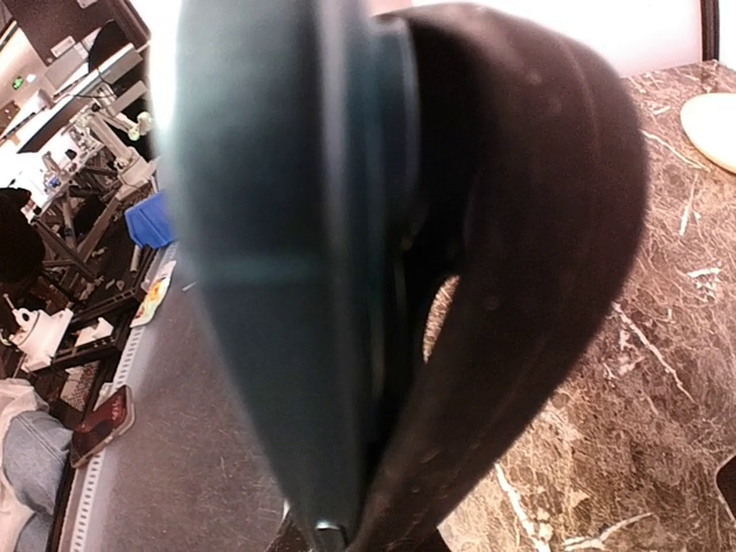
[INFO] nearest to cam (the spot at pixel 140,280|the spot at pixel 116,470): The spot at pixel 116,470.
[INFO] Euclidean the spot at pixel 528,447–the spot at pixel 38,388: 40.1 inches.
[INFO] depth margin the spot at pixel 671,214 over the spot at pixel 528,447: 2.5 inches.
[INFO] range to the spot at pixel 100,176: 129.8 inches.
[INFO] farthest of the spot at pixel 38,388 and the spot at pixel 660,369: The spot at pixel 38,388.
